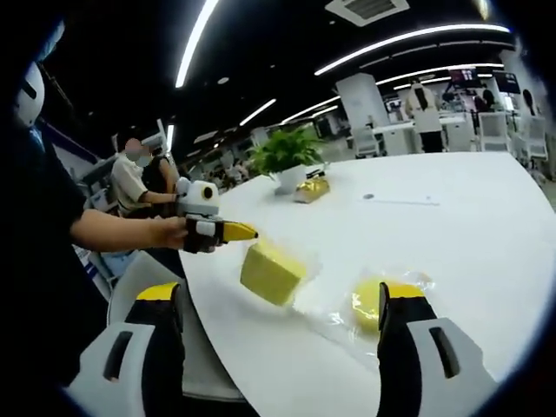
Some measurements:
Depth-wise, which is further back, the wrapped yellow silicone block at pixel (x=272, y=272) or the point at (x=193, y=75)? the point at (x=193, y=75)
how far is it the point at (x=193, y=75) to the wrapped yellow silicone block at pixel (x=272, y=272) 3.69 m
The point at (x=336, y=340) nearer to the lens than the point at (x=200, y=153)? yes
Where along the depth axis is the point at (x=399, y=134), counting from the camera? 2.35 m
The point at (x=399, y=134) is how far from the point at (x=336, y=340)? 3.15 m
